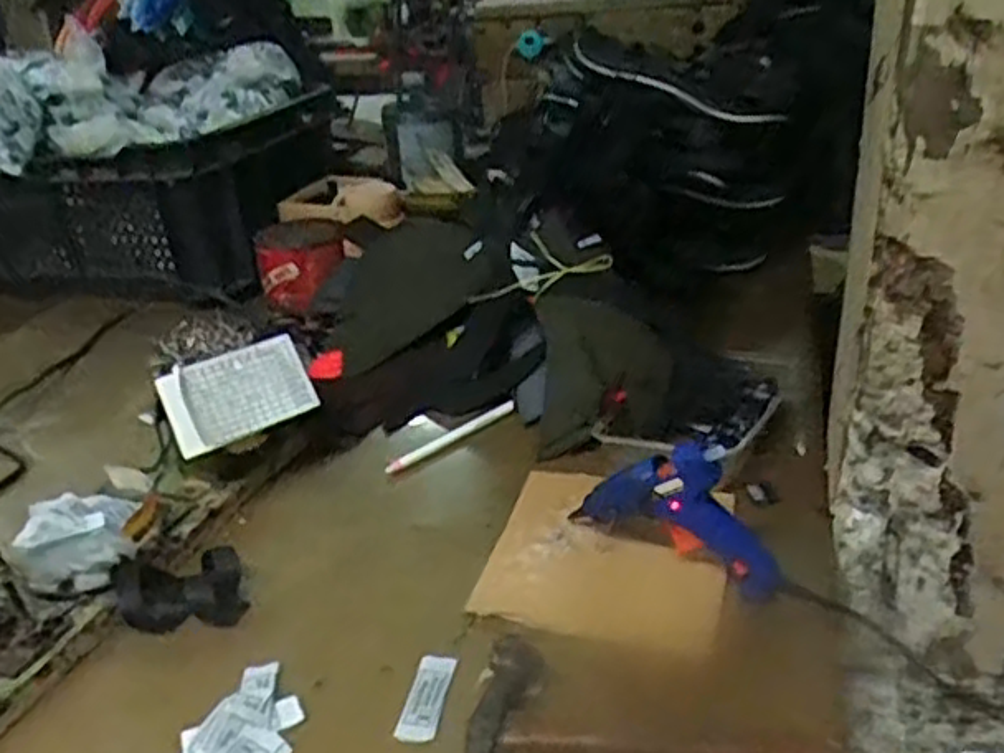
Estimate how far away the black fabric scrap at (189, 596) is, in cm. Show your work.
Opposite edges: (116, 602), (242, 583)
Physical span ≈ 8.2 cm
Span in the image = sqrt((242 - 116)^2 + (602 - 583)^2) = 127 px
Focal length ≈ 920 px
Distance from the camera = focal length * physical span / span in the image = 920 * 8.2 / 127 = 59.4 cm
